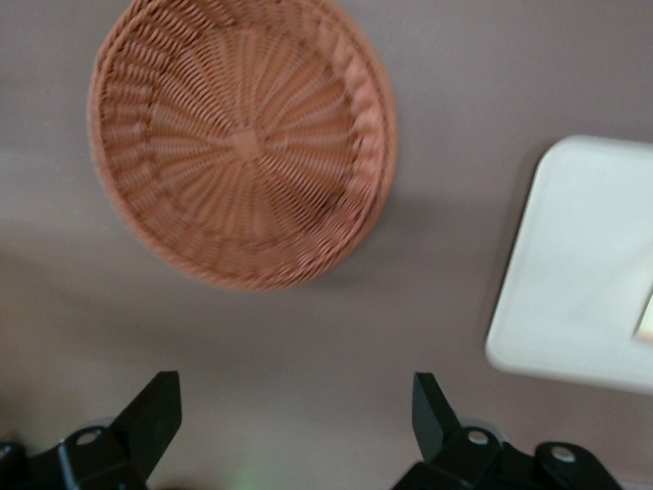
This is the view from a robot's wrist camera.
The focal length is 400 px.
The distance of the tray at (x=571, y=265) from pixel (x=594, y=95) is about 6.9 inches.
Between pixel (x=258, y=313) and pixel (x=210, y=136), the lens is nearest to pixel (x=210, y=136).
The estimated distance from pixel (x=370, y=364) to pixel (x=258, y=313) is 6.0 inches.
Checking pixel (x=594, y=95) against pixel (x=488, y=331), the farther from the camera turns out to be pixel (x=488, y=331).
